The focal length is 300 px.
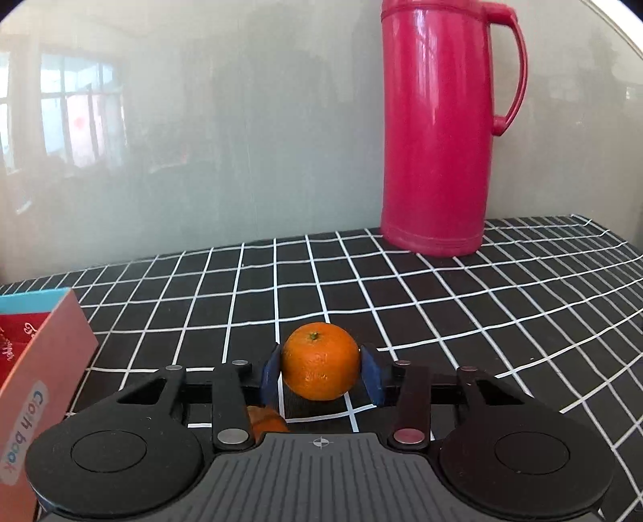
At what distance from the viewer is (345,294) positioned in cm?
25.9

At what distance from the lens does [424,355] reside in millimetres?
191

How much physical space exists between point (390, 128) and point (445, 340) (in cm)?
22.8

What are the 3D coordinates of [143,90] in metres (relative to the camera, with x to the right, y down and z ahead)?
(-0.226, -0.236, 0.276)

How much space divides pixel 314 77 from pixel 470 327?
0.325m

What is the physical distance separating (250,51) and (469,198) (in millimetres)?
310

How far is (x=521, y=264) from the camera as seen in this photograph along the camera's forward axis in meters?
0.290

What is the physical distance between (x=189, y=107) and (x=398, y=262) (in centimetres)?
31.1

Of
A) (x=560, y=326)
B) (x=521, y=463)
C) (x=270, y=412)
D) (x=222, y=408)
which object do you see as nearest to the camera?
(x=521, y=463)

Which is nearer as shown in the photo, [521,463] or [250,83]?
[521,463]

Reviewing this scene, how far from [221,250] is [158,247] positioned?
11.4 centimetres

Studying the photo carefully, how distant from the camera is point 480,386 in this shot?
8.3cm

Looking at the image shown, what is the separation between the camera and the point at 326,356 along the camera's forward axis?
0.424ft

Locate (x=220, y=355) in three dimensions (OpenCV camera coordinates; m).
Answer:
(-0.072, 0.056, 0.200)

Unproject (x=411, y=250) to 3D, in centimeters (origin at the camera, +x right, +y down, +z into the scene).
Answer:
(10.0, -3.0, 32.4)

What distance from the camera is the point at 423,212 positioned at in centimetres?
30.3

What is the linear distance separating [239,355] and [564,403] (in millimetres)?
229

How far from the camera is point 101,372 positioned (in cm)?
17.7

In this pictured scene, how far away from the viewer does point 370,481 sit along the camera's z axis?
0.154 feet

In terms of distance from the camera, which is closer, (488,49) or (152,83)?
(488,49)

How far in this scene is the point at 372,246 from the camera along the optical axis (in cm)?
34.0

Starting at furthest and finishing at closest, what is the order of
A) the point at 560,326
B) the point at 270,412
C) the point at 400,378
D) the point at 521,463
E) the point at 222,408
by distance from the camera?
the point at 560,326 → the point at 270,412 → the point at 400,378 → the point at 222,408 → the point at 521,463

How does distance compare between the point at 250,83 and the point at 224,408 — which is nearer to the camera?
the point at 224,408
